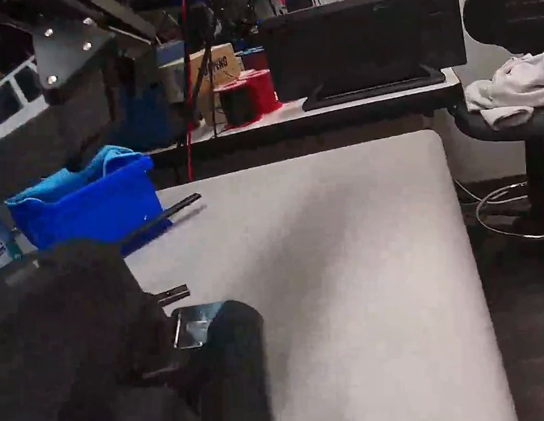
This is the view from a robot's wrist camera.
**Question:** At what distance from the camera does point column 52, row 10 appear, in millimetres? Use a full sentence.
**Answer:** In camera coordinates, point column 52, row 10 has a depth of 187 mm.

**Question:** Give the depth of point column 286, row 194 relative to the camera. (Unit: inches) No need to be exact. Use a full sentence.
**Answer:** The depth of point column 286, row 194 is 22 in.

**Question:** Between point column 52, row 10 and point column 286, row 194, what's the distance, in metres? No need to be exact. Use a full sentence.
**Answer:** The real-world distance between point column 52, row 10 and point column 286, row 194 is approximately 0.38 m.

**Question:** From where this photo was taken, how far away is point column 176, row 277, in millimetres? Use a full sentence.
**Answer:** Measured from the camera, point column 176, row 277 is 446 mm away.

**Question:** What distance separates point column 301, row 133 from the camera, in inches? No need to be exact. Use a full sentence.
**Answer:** The camera sees point column 301, row 133 at a depth of 33 in.

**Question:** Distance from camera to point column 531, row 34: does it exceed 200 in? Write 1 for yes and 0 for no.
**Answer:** 0

